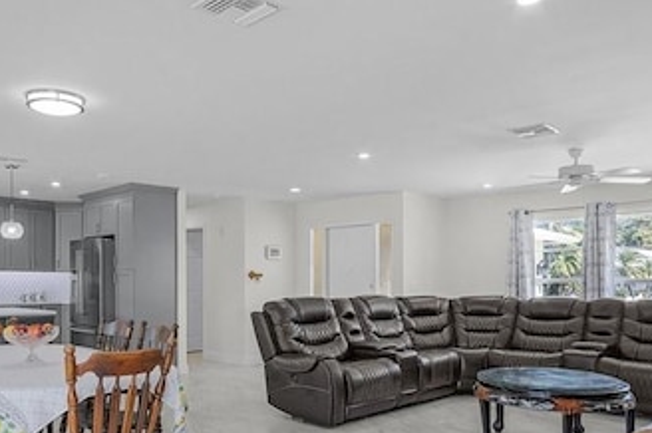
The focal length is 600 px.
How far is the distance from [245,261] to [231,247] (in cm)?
38

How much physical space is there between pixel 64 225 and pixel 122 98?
5.87 metres

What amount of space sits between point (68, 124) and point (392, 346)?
3720 millimetres

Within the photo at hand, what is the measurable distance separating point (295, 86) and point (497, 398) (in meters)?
2.59

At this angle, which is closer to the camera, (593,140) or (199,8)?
(199,8)

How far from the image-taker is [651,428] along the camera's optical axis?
3.36 m

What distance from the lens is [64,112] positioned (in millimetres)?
3735

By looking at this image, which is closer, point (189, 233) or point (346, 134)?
point (346, 134)

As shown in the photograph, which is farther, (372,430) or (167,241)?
(167,241)

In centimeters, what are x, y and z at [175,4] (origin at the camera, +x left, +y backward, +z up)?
(64, -257, 88)

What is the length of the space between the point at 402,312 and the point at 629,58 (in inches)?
169

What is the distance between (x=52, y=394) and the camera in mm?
2723

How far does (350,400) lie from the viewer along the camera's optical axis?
5.07 metres

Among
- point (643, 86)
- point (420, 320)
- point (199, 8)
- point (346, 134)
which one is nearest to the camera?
point (199, 8)

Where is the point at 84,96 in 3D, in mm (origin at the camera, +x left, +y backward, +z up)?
(1523, -3786, 747)

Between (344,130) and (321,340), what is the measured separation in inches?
87.3

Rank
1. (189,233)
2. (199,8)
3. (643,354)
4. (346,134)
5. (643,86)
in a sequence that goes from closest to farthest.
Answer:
(199,8) < (643,86) < (346,134) < (643,354) < (189,233)

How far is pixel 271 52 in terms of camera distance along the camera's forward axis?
310cm

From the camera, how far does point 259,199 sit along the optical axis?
29.1ft

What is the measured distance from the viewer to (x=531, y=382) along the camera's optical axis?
4315 millimetres

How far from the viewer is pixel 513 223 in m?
8.11

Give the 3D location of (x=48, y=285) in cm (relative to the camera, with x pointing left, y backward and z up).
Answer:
(428, -905, -107)

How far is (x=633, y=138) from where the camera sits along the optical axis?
5.08 m
